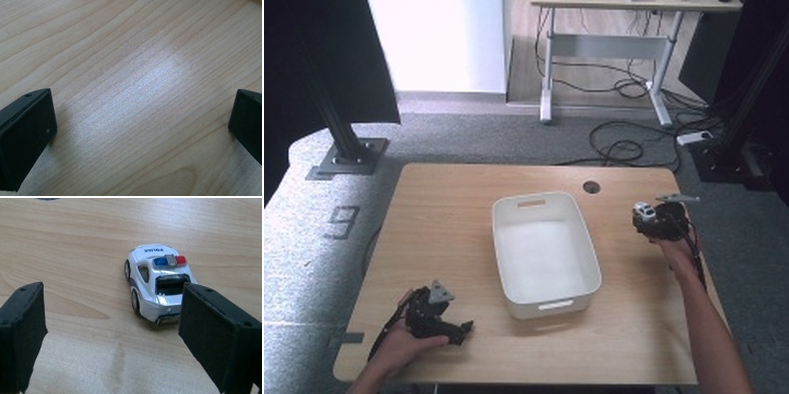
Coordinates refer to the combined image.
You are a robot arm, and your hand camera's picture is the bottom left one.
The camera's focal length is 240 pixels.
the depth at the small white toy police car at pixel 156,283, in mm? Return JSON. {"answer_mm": 152}
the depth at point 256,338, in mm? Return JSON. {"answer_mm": 75}
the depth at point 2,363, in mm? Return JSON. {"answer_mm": 66}
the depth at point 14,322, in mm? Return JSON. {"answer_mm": 65}
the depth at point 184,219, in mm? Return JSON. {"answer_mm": 233}
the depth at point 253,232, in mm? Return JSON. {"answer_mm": 235}
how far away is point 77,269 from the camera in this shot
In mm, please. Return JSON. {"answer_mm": 186}
